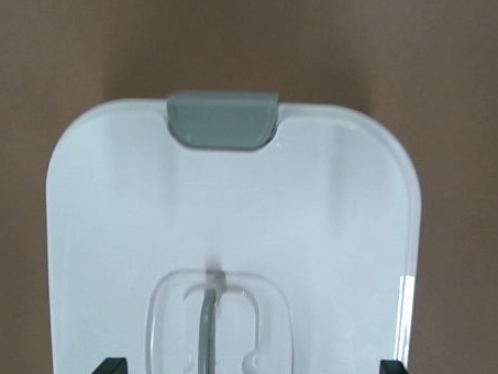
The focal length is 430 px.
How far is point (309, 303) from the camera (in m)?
0.264
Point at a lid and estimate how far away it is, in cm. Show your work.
Position in the image: (234, 233)
Opposite edges: (50, 287), (412, 287)
Size in pixels = 412 - 50 = 362 px
Actual size ≈ 23.5 cm
Depth = focal length * actual size / size in pixels = 430 * 23.5 / 362 = 27.9 cm
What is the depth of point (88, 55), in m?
0.402
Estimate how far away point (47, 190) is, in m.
0.267
